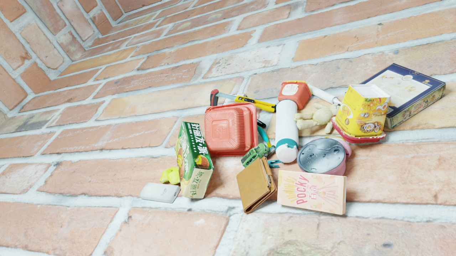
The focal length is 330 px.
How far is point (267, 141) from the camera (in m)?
0.978
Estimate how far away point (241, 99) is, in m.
1.077
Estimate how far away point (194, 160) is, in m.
0.954
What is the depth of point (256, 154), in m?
0.921
